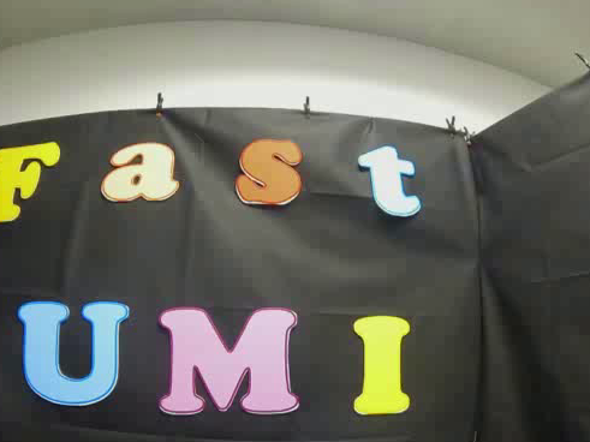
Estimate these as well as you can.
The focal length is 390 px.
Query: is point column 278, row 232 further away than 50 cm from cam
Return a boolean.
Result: true
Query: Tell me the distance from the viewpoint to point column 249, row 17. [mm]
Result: 2012 mm or so.
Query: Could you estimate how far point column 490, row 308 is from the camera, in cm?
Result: Approximately 105.8 cm.
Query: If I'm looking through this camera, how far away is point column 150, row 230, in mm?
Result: It's about 1052 mm away.
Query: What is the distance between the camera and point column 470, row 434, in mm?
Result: Its depth is about 889 mm.
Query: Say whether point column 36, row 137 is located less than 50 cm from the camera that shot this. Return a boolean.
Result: false
